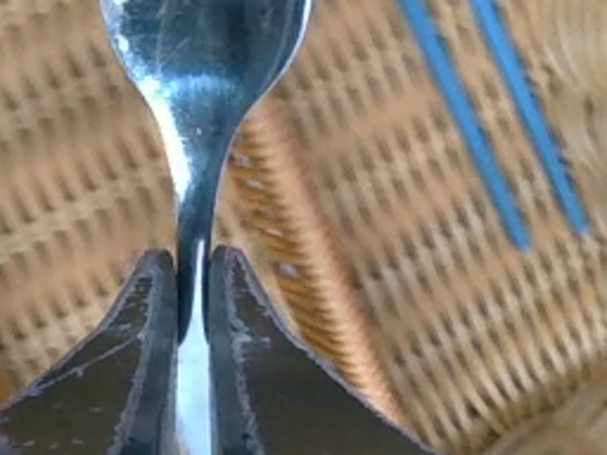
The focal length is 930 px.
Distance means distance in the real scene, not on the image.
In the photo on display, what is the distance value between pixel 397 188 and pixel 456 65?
0.037 meters

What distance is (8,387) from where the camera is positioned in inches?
9.26

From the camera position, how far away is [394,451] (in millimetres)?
80

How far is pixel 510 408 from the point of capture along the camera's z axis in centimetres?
29.0

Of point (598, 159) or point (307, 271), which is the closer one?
point (307, 271)

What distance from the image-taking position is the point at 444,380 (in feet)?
0.919

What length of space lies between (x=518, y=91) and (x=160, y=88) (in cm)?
15.7

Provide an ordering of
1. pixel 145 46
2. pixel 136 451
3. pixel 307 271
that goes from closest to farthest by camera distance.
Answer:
pixel 136 451 → pixel 145 46 → pixel 307 271

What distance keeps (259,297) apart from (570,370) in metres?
0.192

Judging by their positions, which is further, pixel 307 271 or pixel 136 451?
pixel 307 271

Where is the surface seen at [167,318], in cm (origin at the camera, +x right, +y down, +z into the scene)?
(-1.7, 1.1, 11.8)

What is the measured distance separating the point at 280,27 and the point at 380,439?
56mm

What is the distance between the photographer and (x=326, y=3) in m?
0.234

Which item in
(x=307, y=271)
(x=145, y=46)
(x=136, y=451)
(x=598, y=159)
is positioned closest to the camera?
(x=136, y=451)

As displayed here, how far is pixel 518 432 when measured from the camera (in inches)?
11.35

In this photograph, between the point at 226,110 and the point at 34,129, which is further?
the point at 34,129

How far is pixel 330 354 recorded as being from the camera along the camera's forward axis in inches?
8.67

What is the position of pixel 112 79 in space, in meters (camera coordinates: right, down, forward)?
(-0.046, -0.036, 0.221)

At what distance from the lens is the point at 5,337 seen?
233 millimetres

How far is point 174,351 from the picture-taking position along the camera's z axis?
0.396ft

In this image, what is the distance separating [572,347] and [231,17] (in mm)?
207

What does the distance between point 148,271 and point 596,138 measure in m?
0.162

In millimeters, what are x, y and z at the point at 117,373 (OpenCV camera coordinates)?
(-19, 15, 96)
